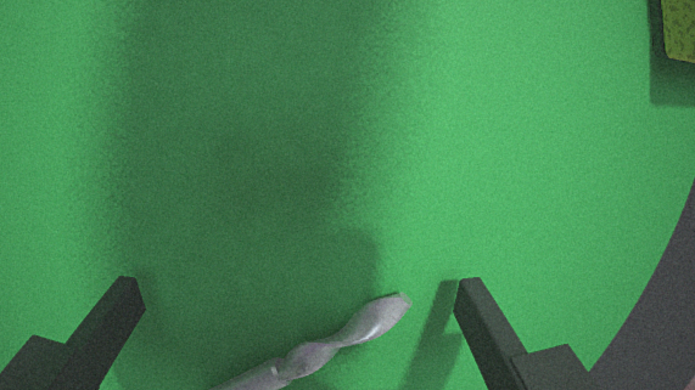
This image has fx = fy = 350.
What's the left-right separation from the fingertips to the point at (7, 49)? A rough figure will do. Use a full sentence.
The left/right displacement of the point at (7, 49) relative to the tool tip is 0.11 m to the left.

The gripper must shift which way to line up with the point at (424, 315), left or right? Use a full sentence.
The point at (424, 315) lies to the gripper's right.

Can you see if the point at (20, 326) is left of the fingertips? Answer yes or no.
yes

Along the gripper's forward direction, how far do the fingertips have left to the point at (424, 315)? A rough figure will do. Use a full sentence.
The fingertips would draw even with the point at (424, 315) after a forward move of 0.01 m.

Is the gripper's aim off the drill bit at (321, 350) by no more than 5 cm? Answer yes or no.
yes

